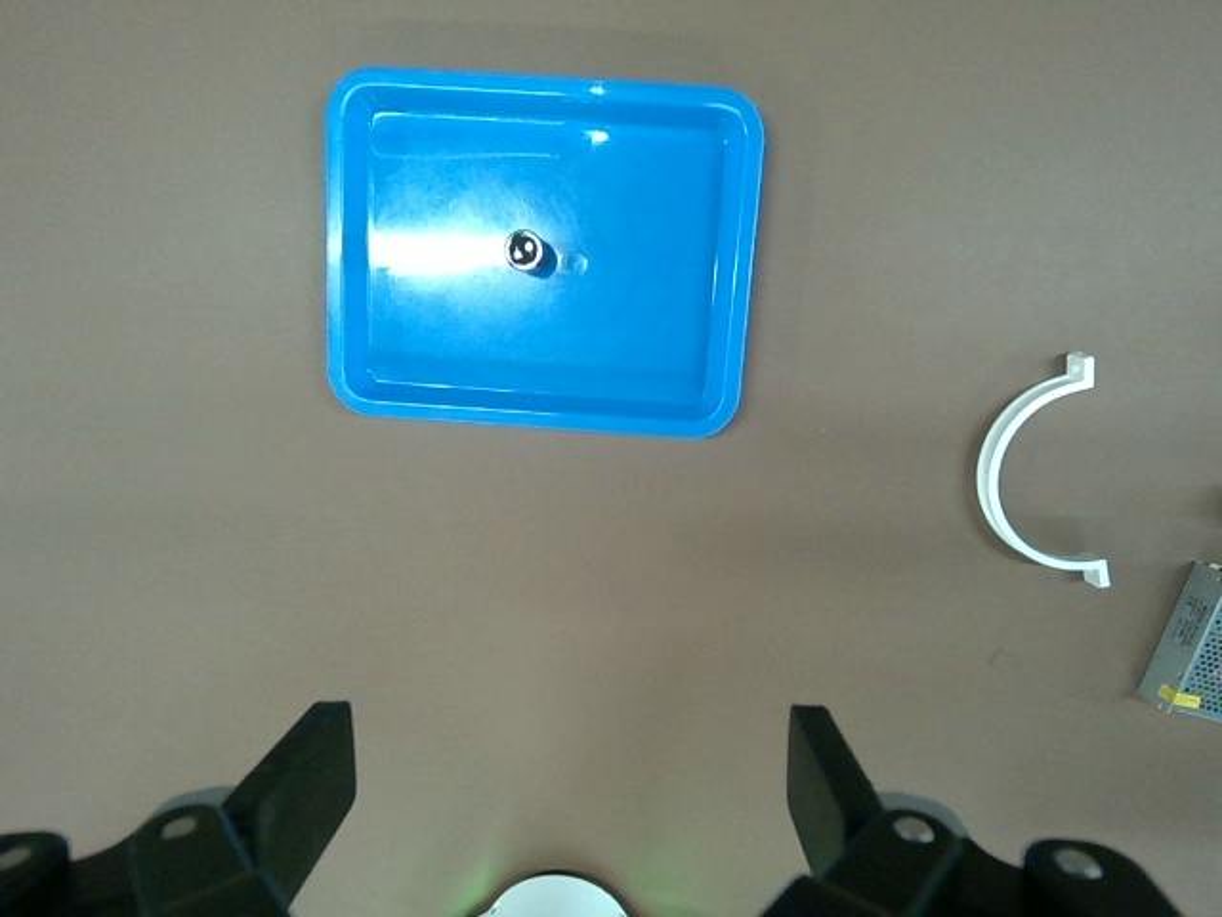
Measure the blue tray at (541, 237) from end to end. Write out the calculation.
Actual span ≈ 33.3 cm
Edges: (329, 237), (751, 265)
Span in pixels = √((751 - 329)² + (265 - 237)²) = 423 px
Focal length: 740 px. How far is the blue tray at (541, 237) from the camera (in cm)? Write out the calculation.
Distance from the camera = focal length · actual span / span in pixels = 740 · 33.3 / 423 = 58.3 cm
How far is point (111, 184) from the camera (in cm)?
59.6
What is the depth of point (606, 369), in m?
0.615
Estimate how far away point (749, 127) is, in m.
0.550
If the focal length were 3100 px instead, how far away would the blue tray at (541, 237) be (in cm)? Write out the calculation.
Distance from the camera = focal length · actual span / span in pixels = 3100 · 33.3 / 423 = 244.0 cm
